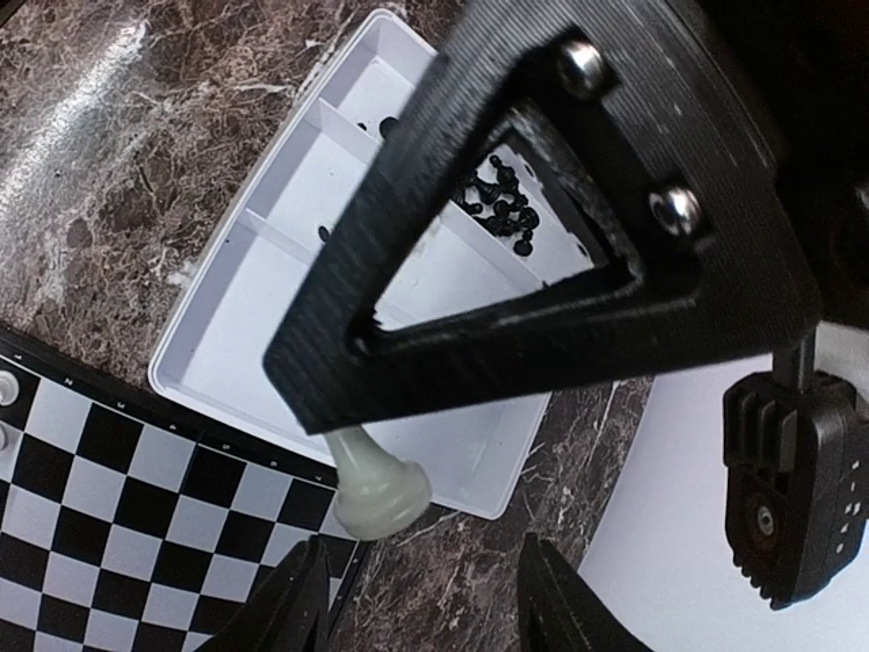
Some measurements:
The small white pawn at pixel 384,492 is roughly 0.6in across.
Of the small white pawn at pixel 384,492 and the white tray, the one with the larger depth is the white tray.
